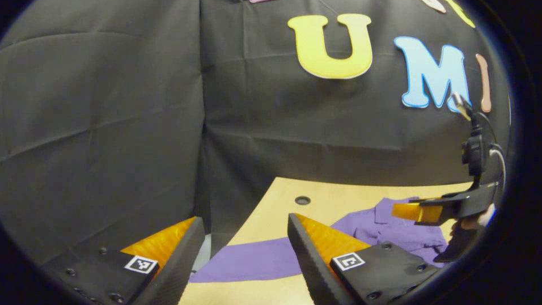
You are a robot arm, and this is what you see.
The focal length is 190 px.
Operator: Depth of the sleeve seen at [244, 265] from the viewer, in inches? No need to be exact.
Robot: 14 in.
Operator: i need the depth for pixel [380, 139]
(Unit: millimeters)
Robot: 634 mm.
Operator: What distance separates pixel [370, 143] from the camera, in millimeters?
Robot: 654 mm.
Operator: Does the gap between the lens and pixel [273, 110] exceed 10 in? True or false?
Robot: True.
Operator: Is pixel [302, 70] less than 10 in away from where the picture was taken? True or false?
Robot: False.
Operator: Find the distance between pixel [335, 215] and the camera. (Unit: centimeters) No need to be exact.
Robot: 53 cm.
